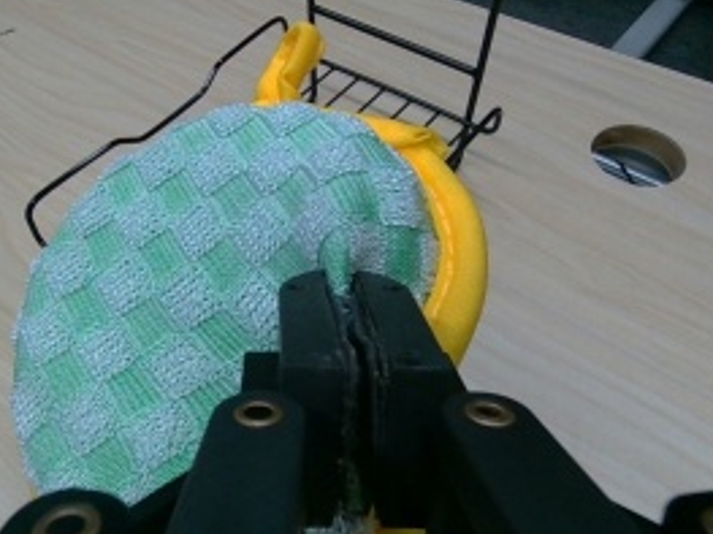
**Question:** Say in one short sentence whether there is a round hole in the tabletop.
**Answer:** Yes, there is a round hole in the tabletop.

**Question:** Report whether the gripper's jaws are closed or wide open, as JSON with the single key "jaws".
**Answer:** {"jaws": "closed"}

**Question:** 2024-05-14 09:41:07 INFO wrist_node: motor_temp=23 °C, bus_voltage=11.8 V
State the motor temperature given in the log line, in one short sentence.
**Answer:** The motor temperature is 23 °C.

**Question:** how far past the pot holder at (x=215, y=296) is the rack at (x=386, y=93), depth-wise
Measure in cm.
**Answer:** 27.1 cm

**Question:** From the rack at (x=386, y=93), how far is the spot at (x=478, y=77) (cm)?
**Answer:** 9.9 cm

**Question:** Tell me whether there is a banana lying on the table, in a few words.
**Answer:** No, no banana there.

